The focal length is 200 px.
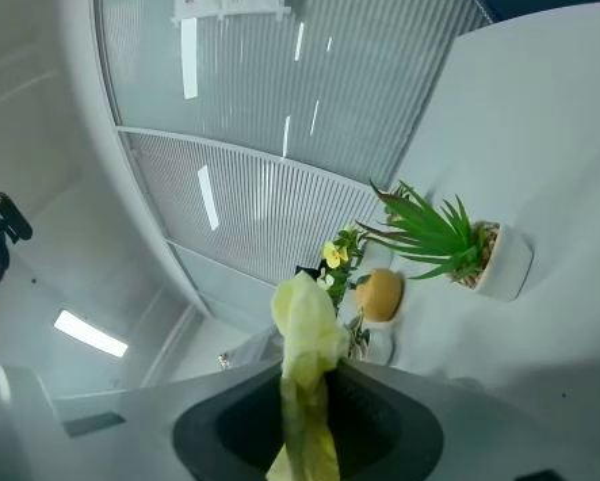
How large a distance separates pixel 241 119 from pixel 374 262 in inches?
30.56

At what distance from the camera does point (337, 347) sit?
91mm

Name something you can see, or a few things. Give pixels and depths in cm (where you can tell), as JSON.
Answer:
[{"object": "crumpled pale yellow cloth", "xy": [312, 359], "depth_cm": 8.7}, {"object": "small white pot", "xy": [507, 266]}]

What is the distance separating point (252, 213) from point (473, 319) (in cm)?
112.4

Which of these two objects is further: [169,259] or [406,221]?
[169,259]

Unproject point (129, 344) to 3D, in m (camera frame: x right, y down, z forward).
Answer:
(-2.570, 1.499, 2.335)

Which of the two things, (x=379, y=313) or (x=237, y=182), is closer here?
(x=379, y=313)

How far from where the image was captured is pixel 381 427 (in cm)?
5.4

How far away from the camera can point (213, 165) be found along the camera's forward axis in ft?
3.332

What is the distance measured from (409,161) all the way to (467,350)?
565mm

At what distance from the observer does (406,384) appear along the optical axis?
0.061m

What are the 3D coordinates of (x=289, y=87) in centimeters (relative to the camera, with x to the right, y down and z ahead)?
(-4.3, -54.2, 63.9)

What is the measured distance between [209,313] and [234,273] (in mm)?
2109

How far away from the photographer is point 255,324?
276.9 centimetres

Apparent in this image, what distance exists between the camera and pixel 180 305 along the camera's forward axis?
3.277 metres

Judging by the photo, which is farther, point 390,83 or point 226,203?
point 226,203

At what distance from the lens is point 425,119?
0.492 metres

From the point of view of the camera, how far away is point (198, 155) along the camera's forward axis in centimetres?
99.4
